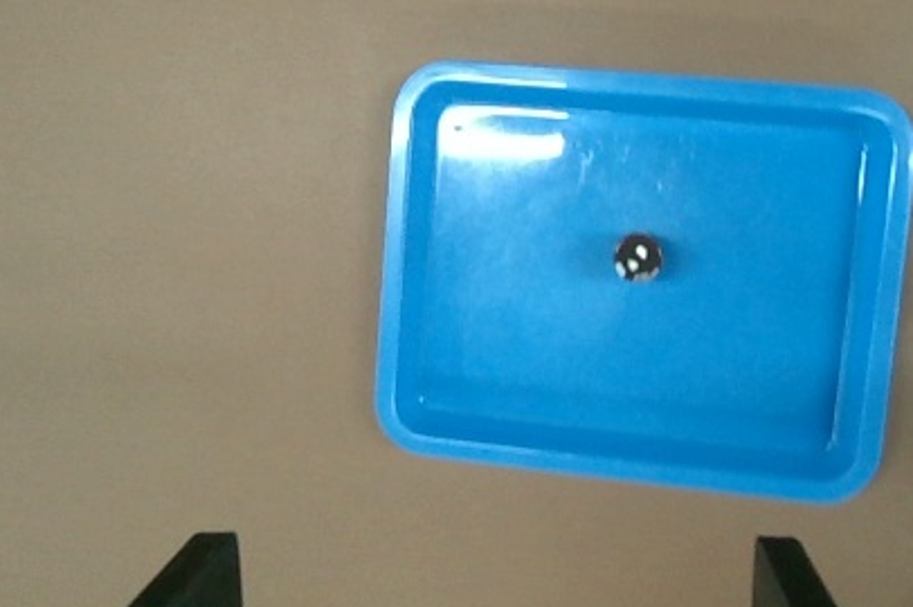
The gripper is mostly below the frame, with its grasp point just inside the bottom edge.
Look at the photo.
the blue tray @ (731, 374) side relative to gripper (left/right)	right
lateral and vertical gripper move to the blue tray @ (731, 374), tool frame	right by 0.131 m, down by 0.056 m
